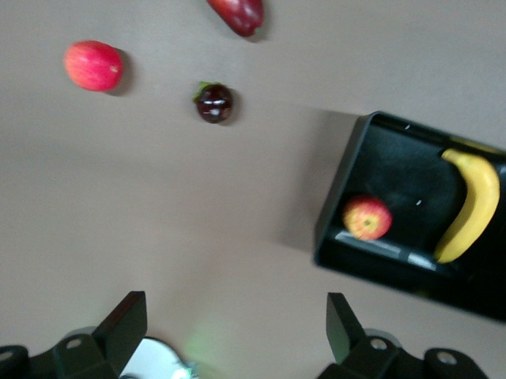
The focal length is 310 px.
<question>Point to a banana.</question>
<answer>474,207</answer>
